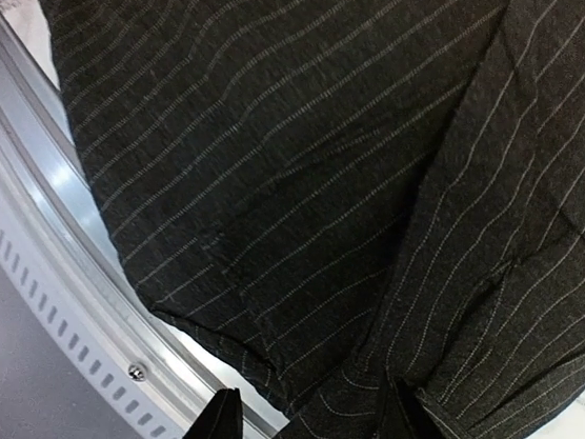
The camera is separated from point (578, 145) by 95 millimeters.
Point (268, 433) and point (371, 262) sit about 107 millimeters from each other.
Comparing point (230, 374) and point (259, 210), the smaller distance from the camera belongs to point (259, 210).
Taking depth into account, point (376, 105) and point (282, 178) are 40 millimeters apart.
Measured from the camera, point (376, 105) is 113 millimeters away.
